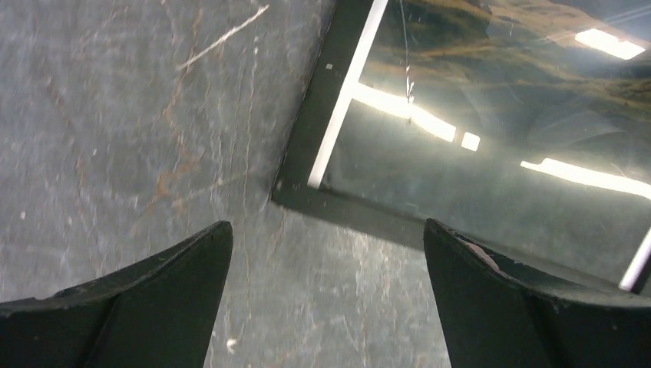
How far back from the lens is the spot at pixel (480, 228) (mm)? ~252mm
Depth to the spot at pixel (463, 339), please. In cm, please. ~10.4cm
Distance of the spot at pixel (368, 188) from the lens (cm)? ~23.3cm
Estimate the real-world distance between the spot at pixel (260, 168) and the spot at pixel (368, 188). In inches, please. ~3.0in
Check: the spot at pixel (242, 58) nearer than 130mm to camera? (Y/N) N
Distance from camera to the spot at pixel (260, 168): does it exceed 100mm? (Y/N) Y
